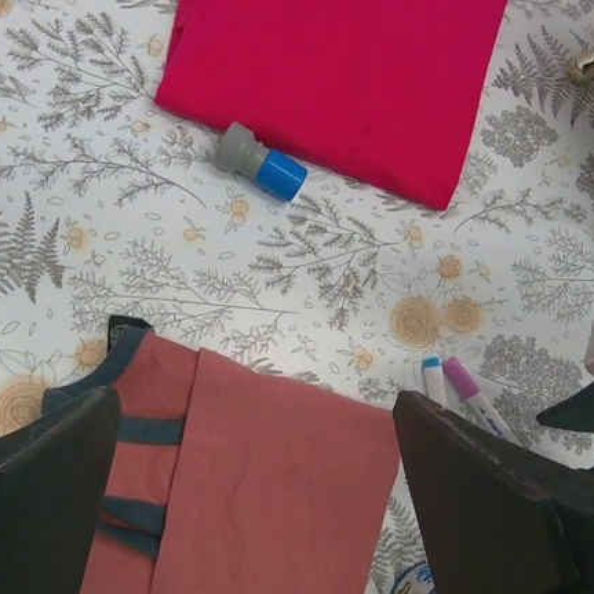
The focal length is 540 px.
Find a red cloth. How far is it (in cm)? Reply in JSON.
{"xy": [359, 88], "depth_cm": 41.5}
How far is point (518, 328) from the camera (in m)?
0.425
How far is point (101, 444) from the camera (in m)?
0.137
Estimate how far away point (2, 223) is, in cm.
36.1
